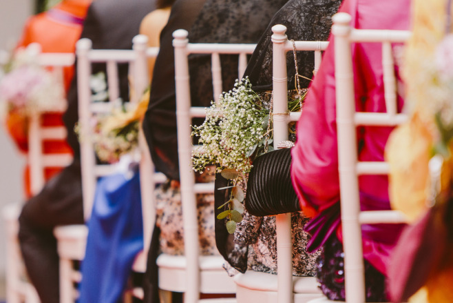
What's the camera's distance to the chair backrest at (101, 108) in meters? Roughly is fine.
2.8m
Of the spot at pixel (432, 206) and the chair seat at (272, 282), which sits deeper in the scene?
the chair seat at (272, 282)
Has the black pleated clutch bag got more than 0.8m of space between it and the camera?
yep
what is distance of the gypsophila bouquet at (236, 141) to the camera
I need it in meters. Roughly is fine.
2.0m
